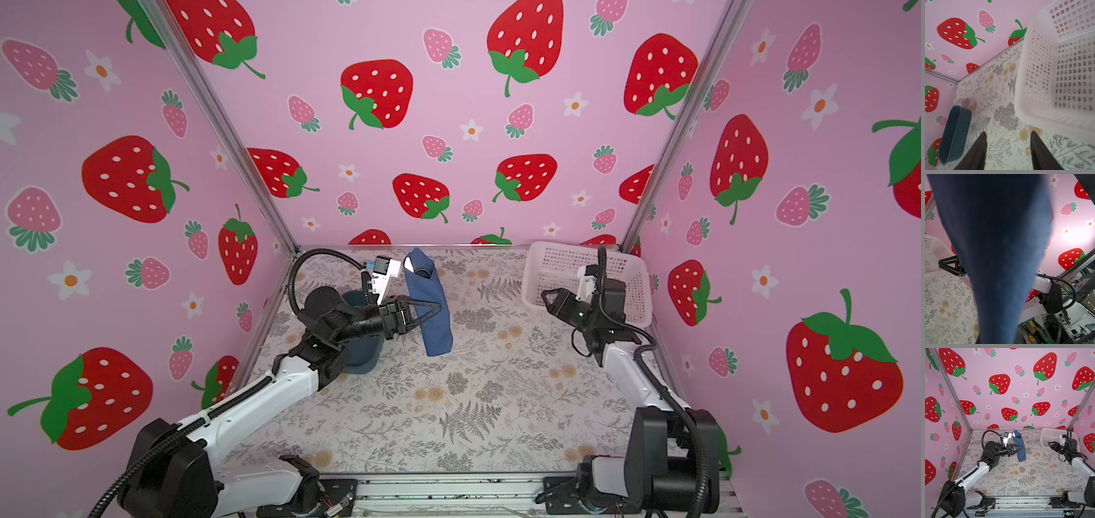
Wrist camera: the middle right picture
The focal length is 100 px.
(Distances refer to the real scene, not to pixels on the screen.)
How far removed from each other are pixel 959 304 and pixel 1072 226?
83.7cm

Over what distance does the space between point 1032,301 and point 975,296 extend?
428mm

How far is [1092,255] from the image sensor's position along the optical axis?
75.0 cm

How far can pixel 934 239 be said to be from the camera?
0.554 meters

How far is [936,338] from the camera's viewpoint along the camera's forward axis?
296 mm

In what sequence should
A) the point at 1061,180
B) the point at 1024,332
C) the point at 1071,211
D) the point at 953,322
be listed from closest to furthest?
the point at 1024,332, the point at 953,322, the point at 1061,180, the point at 1071,211

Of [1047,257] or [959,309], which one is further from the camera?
[1047,257]

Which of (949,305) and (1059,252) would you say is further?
(1059,252)

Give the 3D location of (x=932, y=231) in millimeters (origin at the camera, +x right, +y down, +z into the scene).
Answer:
(-567, -190, 619)

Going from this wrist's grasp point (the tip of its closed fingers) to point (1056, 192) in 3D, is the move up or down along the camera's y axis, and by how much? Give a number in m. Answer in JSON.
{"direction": "up", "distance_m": 0.429}

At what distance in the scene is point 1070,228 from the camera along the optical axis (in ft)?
2.341

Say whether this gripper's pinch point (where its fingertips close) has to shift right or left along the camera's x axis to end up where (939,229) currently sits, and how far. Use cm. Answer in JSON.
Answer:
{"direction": "left", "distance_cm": 49.3}

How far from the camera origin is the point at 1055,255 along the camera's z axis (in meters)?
0.752

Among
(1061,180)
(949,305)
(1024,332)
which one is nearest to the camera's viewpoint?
(1024,332)

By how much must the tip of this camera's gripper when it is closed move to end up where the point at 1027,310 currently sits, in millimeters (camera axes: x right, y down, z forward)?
(93, 168, 355)

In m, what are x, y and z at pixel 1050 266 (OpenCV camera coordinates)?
(0.292, 0.054, 0.771)

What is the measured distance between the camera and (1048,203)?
7.1 cm

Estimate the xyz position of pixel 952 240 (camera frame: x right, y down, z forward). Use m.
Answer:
(-0.049, -0.015, 0.074)

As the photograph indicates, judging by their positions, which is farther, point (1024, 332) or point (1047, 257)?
point (1047, 257)

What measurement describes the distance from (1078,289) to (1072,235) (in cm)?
34.5

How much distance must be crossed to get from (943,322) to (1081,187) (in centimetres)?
99.2

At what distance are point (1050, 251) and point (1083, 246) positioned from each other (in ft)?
0.694

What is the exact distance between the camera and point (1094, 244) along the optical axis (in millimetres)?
757

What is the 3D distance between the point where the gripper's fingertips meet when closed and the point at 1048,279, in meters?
0.397

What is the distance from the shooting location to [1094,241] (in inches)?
29.63

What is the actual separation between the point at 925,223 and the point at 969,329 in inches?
28.54

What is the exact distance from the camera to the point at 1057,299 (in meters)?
0.416
